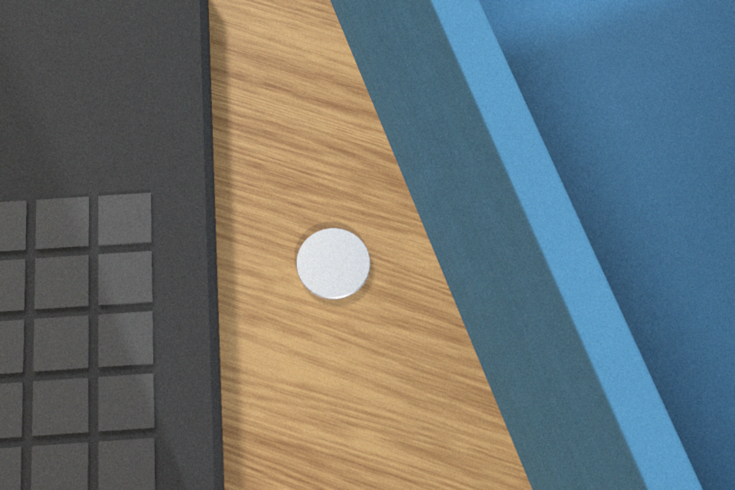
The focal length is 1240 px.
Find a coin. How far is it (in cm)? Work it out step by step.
Location: (333, 263)
Edge pixels: (296, 263), (369, 263)
Size in the image = 369 - 296 = 73 px
Real size: about 2.3 cm
Depth = focal length * real size / size in the image = 1240 * 2.3 / 73 = 39.1 cm
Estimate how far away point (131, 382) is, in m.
0.363
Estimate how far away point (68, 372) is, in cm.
36.5
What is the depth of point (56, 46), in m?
0.400
